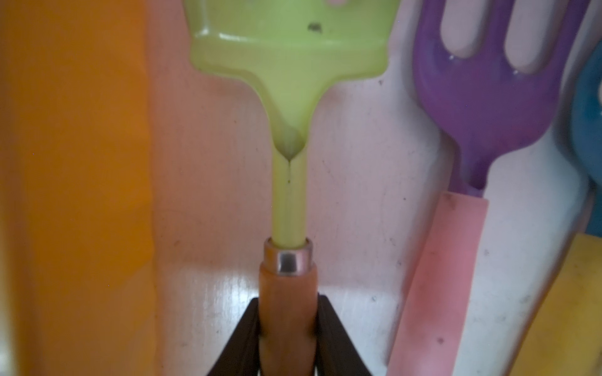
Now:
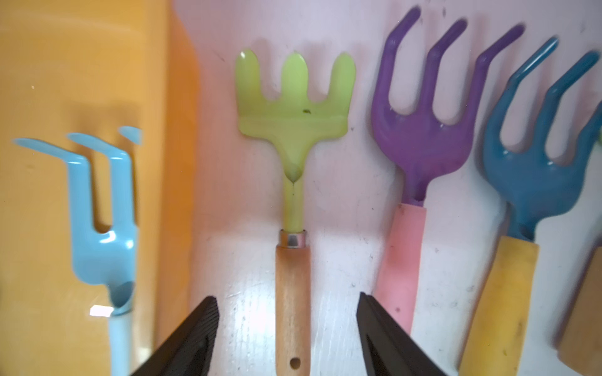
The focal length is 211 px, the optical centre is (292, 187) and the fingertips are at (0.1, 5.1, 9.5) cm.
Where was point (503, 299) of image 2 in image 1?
[581, 320]
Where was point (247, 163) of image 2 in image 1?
[225, 136]
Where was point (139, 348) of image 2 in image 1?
out of view
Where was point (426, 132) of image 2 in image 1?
[492, 83]
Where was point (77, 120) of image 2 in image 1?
out of view
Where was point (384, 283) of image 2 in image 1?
[421, 303]
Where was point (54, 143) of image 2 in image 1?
out of view
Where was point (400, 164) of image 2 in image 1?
[452, 133]
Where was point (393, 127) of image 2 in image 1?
[445, 74]
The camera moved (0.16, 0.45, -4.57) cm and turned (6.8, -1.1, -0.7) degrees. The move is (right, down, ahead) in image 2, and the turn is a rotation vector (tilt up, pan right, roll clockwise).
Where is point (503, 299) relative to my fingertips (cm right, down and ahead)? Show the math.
In image 1: (581, 320)
Lens distortion: small
With the camera's turn undone = (581, 320) rotated by (-6.8, 1.1, 0.7) degrees = (619, 367)
Parallax in x = 619 - 503 = 116 px
Pixels from centre = 619 - 292 = 327 px
Depth = (focal length * move right - pixels from centre * move ahead) / parallax = (211 * 0.16 - 327 * (-4.57)) / 116 = (33.76 - (-1494.39)) / 116 = 1528.15 / 116 = 13.2 cm
Right of the camera ≈ 13.3 cm
Down from the camera ≈ 6.5 cm
From the fingertips = (right, down, depth) - fingertips = (13.3, 6.5, 13.2) - (0.1, 5.1, 9.5) = (13.2, 1.4, 3.7) cm
Between the fingers? no
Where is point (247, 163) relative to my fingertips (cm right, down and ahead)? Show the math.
In image 1: (225, 136)
Lens distortion: small
With the camera's turn undone = (225, 136) rotated by (-6.8, 1.1, 0.7) degrees = (231, 161)
Parallax in x = 231 - 247 = -16 px
Pixels from centre = 231 - 292 = -61 px
Depth = (focal length * move right - pixels from centre * move ahead) / parallax = (211 * 0.16 - (-61) * (-4.57)) / (-16) = (33.76 - 278.77) / (-16) = -245.01 / (-16) = 15.3 cm
Right of the camera ≈ -3.2 cm
Down from the camera ≈ -1.6 cm
From the fingertips = (right, down, depth) - fingertips = (-3.2, -1.6, 15.3) - (0.1, 5.1, 9.5) = (-3.3, -6.7, 5.8) cm
Between the fingers? no
